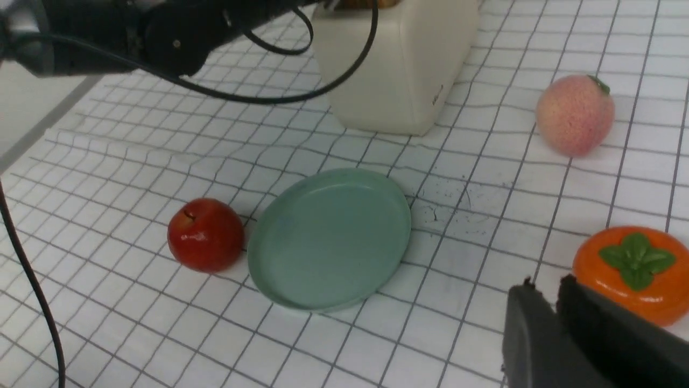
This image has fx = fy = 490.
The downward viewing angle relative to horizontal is 45°.
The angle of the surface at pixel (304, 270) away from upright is 89°.
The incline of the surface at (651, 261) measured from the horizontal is 15°.
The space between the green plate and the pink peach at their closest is 15.3 cm.
